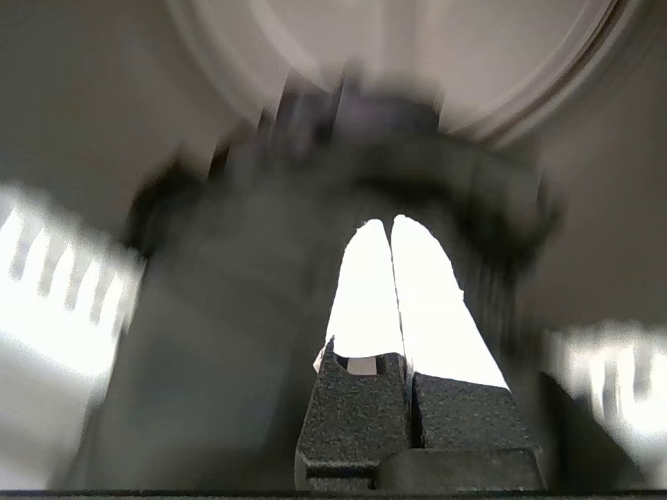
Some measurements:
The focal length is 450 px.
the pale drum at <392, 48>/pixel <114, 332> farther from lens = pale drum at <392, 48>
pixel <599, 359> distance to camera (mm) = 175
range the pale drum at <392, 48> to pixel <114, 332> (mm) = 617
